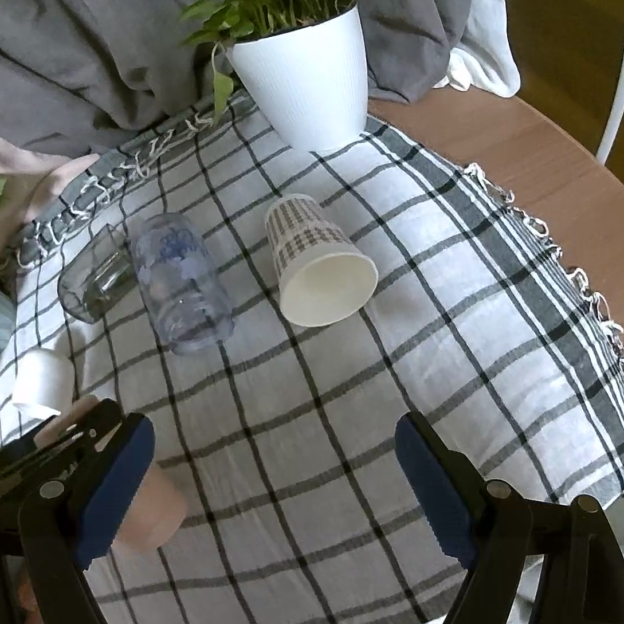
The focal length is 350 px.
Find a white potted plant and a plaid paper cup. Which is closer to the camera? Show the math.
White potted plant: at (307, 80), depth ≈ 26.8 cm
Plaid paper cup: at (317, 267), depth ≈ 22.6 cm
Comparison: 22.6 < 26.8
Closer to the camera: plaid paper cup
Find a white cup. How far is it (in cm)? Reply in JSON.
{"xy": [43, 379], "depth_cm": 29.5}
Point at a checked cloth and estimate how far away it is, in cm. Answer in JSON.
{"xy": [327, 387], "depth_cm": 25.7}
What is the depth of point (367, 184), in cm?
32.0
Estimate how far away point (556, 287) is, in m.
0.218
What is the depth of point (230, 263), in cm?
33.6
